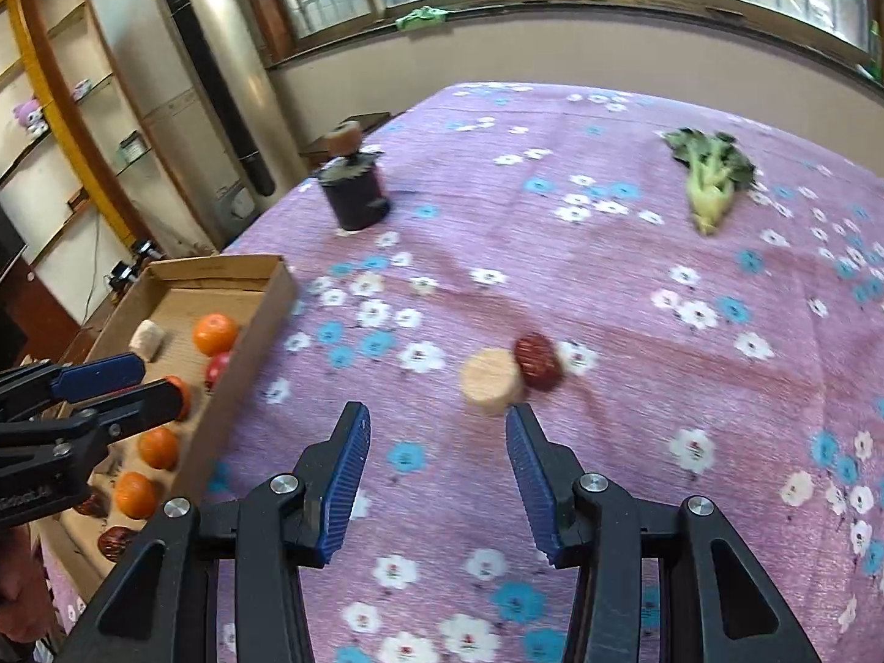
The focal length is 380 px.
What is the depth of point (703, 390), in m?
0.161
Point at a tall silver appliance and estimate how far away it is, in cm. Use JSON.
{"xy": [226, 77], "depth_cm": 129.5}
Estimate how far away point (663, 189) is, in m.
0.277
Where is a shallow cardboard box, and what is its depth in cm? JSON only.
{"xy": [253, 289], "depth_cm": 30.5}
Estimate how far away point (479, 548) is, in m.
0.146
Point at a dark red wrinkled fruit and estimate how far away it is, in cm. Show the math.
Location: (535, 356)
Edges: (526, 334), (549, 390)
Size in the image = √((549 - 526)² + (390 - 334)²) = 61 px
True size ≈ 3.2 cm
Distance from the camera = focal length × true size / size in the image = 380 × 3.2 / 61 = 19.9 cm
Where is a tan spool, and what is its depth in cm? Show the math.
Location: (491, 384)
Edges: (463, 394), (518, 370)
Size in the image = √((518 - 463)² + (394 - 370)²) = 60 px
True size ≈ 2.9 cm
Distance from the camera = focal length × true size / size in the image = 380 × 2.9 / 60 = 18.4 cm
